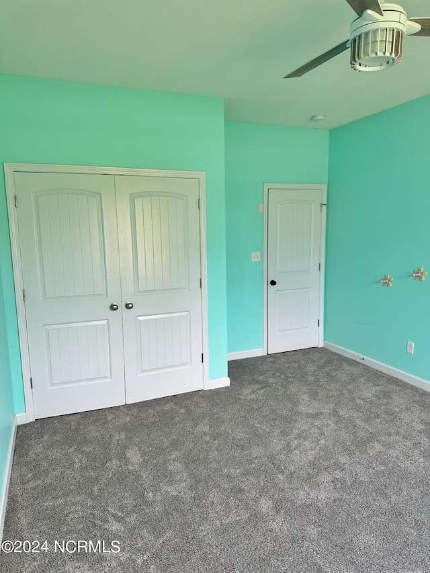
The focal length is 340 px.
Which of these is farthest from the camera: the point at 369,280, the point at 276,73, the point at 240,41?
the point at 369,280

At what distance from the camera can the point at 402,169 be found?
11.2ft

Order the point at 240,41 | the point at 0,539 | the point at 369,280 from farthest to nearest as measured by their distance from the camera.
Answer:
1. the point at 369,280
2. the point at 240,41
3. the point at 0,539

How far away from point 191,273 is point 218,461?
159cm

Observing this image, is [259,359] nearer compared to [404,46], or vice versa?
[404,46]

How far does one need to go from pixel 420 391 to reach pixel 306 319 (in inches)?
60.6

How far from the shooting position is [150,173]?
2934 millimetres

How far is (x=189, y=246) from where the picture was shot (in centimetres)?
314

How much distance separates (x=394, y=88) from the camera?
2.91m

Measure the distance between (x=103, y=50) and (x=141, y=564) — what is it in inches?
114

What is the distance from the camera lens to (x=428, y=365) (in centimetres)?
326

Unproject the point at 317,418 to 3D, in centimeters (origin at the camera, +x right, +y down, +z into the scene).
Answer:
(84, 108, 281)

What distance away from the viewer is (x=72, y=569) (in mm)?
1580

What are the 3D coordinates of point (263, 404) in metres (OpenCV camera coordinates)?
(0.44, 1.06, 3.08)

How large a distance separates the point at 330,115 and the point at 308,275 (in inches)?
72.6

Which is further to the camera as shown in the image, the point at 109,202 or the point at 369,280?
the point at 369,280

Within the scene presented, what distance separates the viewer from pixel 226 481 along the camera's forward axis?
2117mm

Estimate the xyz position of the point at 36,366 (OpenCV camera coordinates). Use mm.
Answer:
(-1463, 656, 2816)

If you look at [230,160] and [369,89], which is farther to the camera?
[230,160]

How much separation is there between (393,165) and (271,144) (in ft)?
4.42

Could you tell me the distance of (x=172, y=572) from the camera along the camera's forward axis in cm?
154

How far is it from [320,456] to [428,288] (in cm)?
192

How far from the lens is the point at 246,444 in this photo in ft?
8.16
